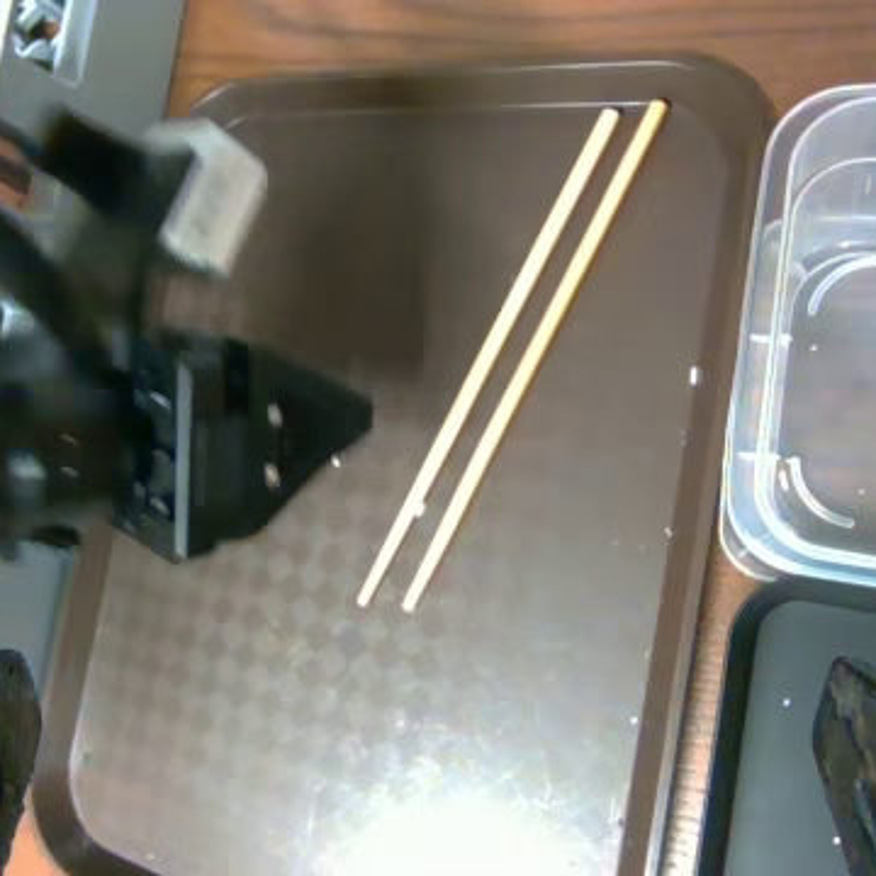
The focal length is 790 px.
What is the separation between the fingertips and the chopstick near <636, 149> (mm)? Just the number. 298
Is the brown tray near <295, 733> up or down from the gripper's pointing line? down
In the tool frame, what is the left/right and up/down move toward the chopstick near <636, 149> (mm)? 91 right, then 43 up
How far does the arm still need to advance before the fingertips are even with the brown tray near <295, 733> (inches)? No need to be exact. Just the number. 8
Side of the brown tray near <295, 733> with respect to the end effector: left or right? left
